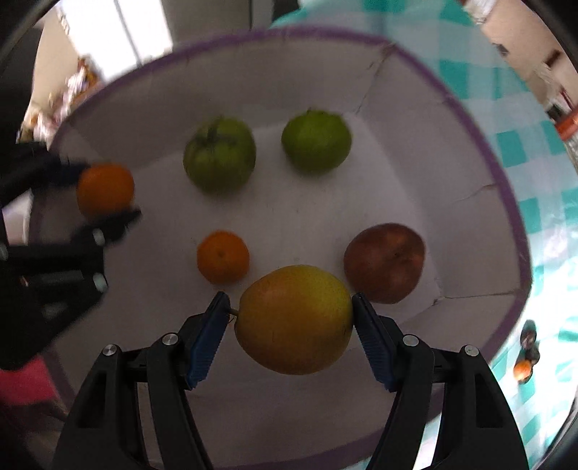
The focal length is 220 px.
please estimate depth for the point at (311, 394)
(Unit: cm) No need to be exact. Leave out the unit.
13
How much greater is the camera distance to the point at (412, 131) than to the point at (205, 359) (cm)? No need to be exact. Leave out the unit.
9
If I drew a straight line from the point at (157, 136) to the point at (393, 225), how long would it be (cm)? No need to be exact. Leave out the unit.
22
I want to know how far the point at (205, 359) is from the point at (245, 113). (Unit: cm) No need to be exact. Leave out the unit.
21
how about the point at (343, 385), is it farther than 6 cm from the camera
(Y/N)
Y
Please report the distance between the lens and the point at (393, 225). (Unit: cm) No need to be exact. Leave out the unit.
15
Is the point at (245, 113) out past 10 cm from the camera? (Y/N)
Y
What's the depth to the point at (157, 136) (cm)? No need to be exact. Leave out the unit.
17
